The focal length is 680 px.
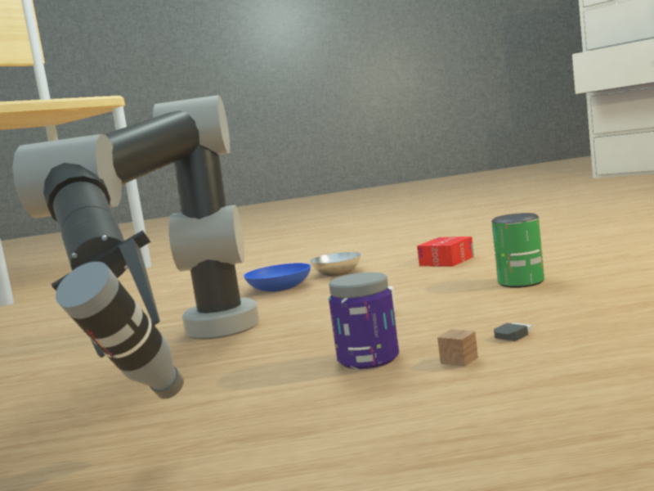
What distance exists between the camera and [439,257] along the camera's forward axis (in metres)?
1.32

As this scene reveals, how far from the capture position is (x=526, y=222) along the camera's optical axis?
105.7cm

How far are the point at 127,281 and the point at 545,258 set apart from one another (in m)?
0.99

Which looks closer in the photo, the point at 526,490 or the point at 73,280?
the point at 526,490

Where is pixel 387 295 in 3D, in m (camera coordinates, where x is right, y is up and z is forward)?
(0.071, -0.058, 0.801)

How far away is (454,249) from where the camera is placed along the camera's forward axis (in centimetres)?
130.9

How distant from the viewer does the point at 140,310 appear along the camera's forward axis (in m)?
0.59

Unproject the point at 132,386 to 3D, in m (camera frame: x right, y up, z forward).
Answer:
(-0.245, -0.178, 0.860)

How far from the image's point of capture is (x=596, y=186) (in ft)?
7.40

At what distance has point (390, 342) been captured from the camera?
31.66 inches

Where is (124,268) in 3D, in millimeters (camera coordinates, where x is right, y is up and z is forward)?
(-213, -24, 718)

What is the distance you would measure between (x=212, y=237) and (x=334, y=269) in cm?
38.7

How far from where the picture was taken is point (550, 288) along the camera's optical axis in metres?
1.05

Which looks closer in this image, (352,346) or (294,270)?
(352,346)

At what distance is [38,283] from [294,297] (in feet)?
3.10

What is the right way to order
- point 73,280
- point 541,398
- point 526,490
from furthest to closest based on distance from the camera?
point 541,398
point 73,280
point 526,490

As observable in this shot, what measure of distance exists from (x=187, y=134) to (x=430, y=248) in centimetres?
55.0

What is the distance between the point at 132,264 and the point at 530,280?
65.0 centimetres

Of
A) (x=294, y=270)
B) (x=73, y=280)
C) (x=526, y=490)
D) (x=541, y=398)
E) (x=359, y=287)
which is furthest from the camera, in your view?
(x=294, y=270)

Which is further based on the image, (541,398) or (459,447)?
(541,398)

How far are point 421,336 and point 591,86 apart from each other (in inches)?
68.21

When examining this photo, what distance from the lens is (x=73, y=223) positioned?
28.06 inches

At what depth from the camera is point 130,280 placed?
1.68m
